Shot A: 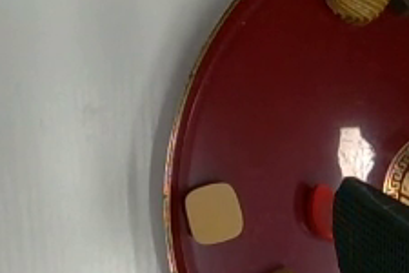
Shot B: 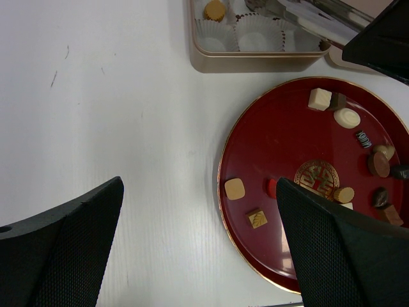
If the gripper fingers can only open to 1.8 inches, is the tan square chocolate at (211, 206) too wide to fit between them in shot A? No.
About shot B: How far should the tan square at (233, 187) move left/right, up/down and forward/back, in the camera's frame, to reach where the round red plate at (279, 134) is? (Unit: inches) 2.7 inches right, 2.8 inches up, 0.9 inches forward.
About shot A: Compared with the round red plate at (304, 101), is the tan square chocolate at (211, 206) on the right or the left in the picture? Left.
